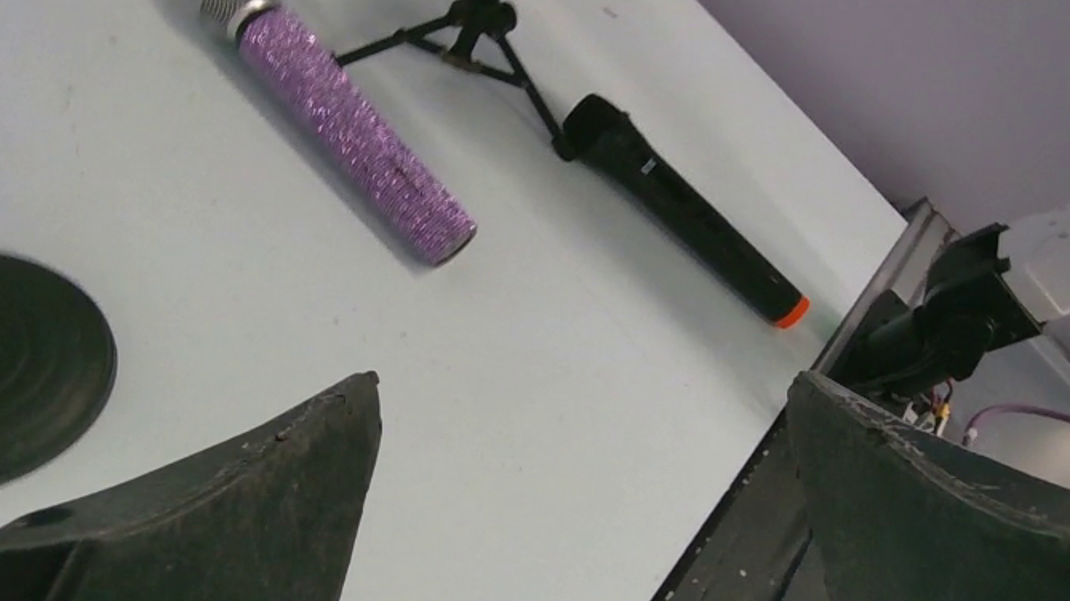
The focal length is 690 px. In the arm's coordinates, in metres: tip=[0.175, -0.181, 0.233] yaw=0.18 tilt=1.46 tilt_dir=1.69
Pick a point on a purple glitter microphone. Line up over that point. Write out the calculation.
Purple glitter microphone: pixel (290, 63)
Spot straight below the gripper: (356, 577)
Offset right in the picture ≈ -0.095 m
Offset up in the picture ≈ 0.280 m
Picture right, in the arm's axes = (cos(yaw), sin(yaw)) = (cos(0.18), sin(0.18)) = (0.984, 0.179)
Picture up, in the arm's axes = (-sin(yaw), cos(yaw)) = (-0.179, 0.984)
Move = offset right × picture right + offset up × picture up = -0.095 × (0.984, 0.179) + 0.280 × (-0.179, 0.984) = (-0.144, 0.259) m
New position = tip + move = (0.175, -0.181) + (-0.144, 0.259) = (0.031, 0.078) m
Length of the move = √((-0.144)² + 0.259²) = 0.296 m
Lined up already (within 0.02 m)? 0.296 ≥ 0.02, so no
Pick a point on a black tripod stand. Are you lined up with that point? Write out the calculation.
Black tripod stand: pixel (479, 15)
Spot straight below the gripper: (356, 577)
Offset right in the picture ≈ 0.008 m
Offset up in the picture ≈ 0.363 m
Picture right, in the arm's axes = (cos(yaw), sin(yaw)) = (cos(0.18), sin(0.18)) = (0.984, 0.179)
Picture up, in the arm's axes = (-sin(yaw), cos(yaw)) = (-0.179, 0.984)
Move = offset right × picture right + offset up × picture up = 0.008 × (0.984, 0.179) + 0.363 × (-0.179, 0.984) = (-0.057, 0.359) m
New position = tip + move = (0.175, -0.181) + (-0.057, 0.359) = (0.118, 0.178) m
Length of the move = √((-0.057)² + 0.359²) = 0.363 m
Lined up (within 0.02 m)? 0.363 ≥ 0.02, so no
